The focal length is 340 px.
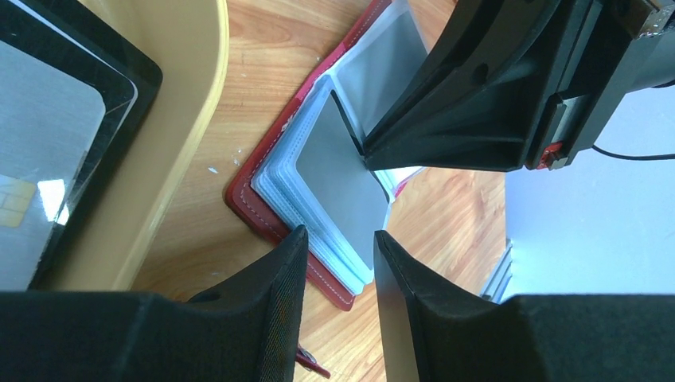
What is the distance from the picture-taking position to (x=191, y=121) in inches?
2.86

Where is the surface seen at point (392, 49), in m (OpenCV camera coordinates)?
(0.029, -0.086, 0.203)

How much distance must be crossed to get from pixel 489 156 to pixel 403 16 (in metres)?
0.101

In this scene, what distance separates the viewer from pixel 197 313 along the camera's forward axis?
0.140 ft

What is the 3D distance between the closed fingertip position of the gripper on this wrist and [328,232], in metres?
0.012

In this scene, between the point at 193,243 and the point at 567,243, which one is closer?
the point at 193,243

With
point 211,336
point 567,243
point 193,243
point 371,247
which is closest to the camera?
point 211,336

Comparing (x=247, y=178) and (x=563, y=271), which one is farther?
(x=563, y=271)

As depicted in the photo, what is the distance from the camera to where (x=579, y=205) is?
0.569 m

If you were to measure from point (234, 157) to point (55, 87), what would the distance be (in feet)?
0.223

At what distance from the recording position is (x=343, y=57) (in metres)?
0.171

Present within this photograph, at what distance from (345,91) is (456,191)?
0.225 m

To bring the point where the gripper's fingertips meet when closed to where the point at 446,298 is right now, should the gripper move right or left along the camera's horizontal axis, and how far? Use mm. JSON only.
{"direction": "right", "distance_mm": 23}

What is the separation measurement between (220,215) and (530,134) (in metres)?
0.134

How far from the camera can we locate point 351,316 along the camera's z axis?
202mm

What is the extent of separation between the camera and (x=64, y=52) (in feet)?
0.225

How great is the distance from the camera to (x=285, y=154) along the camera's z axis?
135mm

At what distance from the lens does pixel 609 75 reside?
11.7cm

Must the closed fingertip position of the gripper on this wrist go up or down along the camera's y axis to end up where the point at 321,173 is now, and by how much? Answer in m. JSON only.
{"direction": "up", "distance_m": 0.028}

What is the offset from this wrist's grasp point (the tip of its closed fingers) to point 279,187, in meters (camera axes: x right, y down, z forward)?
(-0.025, -0.021, -0.012)

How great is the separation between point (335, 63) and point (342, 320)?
0.455 feet

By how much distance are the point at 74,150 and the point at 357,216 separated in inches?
5.11

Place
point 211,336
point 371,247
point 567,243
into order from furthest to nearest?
point 567,243 > point 371,247 > point 211,336

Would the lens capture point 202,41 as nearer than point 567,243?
Yes

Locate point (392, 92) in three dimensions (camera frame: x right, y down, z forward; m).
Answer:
(0.030, -0.062, 0.210)

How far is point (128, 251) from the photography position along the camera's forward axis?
0.063m

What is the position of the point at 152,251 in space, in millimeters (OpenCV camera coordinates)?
(-60, 18, 107)
